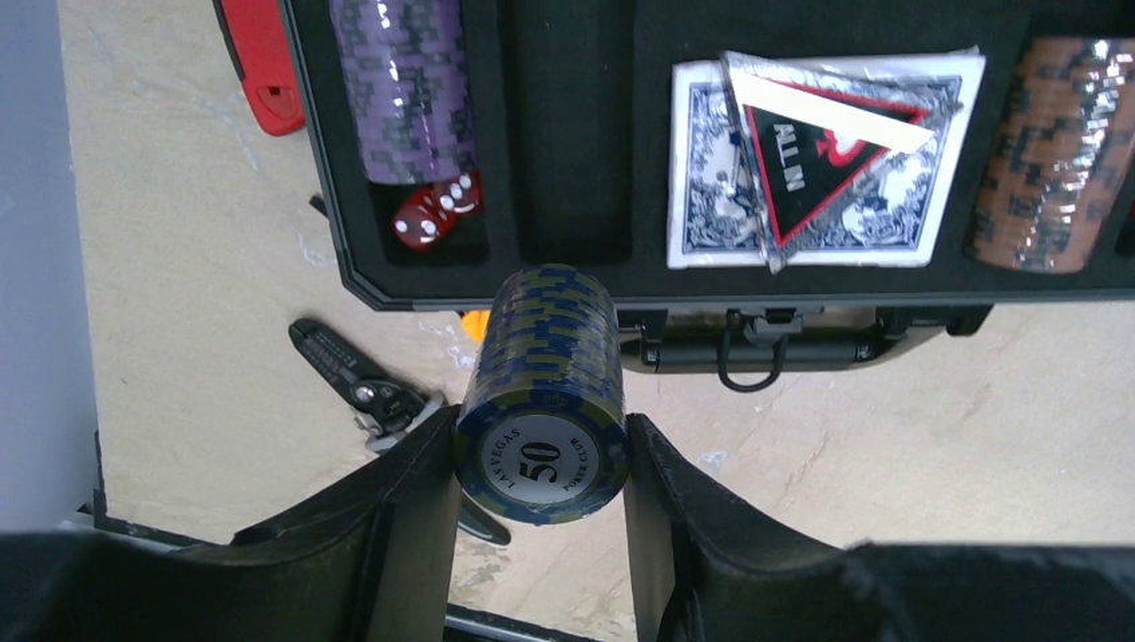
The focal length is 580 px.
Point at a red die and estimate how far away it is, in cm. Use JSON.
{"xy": [459, 190], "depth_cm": 20.4}
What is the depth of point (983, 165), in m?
0.19
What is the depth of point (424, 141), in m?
0.18
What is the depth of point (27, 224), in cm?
26.2
